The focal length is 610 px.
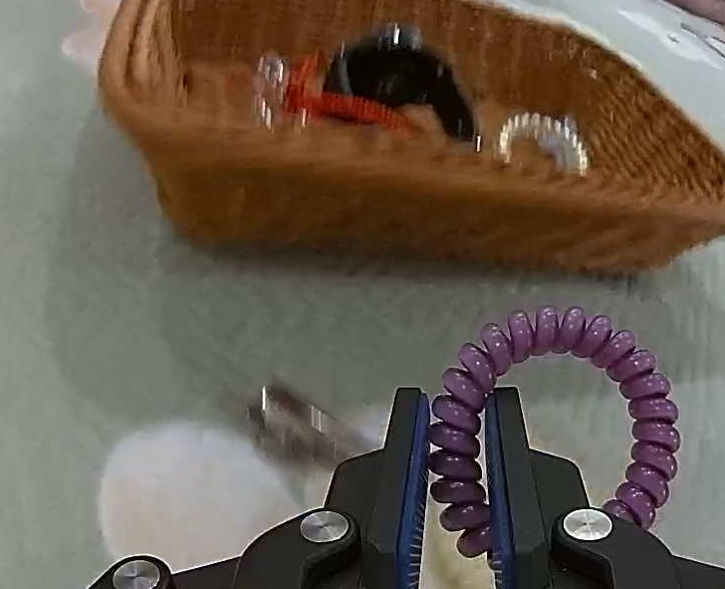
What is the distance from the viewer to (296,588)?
0.229 feet

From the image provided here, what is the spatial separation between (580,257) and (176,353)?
0.167 m

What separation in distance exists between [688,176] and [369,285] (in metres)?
0.185

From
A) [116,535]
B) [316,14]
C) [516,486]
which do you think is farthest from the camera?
[316,14]

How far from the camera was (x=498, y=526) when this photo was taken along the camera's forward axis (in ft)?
0.272

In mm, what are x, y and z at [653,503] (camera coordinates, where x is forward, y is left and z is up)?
(106, -55, -42)

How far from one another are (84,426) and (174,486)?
3.0cm

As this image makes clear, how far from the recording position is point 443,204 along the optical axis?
0.197 m

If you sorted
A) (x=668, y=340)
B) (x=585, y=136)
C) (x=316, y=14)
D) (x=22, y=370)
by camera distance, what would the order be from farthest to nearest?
1. (x=585, y=136)
2. (x=316, y=14)
3. (x=668, y=340)
4. (x=22, y=370)

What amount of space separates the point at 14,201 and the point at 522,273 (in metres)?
0.205

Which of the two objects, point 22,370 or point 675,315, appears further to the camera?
point 675,315

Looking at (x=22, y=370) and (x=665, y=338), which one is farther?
(x=665, y=338)

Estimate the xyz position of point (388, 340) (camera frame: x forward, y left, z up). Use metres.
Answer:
(0.207, -0.009, -0.015)

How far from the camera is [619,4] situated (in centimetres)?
89.1

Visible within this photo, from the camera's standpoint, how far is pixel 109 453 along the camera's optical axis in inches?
5.91

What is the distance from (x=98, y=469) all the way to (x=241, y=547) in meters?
0.042

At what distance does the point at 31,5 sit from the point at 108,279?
0.235 m

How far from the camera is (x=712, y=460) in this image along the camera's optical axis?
0.203 meters

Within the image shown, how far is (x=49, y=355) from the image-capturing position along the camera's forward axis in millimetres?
164

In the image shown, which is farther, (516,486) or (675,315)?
(675,315)

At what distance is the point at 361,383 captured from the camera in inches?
7.52

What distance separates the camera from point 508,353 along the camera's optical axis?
0.119 metres

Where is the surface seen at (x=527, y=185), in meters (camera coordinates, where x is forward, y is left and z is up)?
(0.185, -0.051, 0.034)
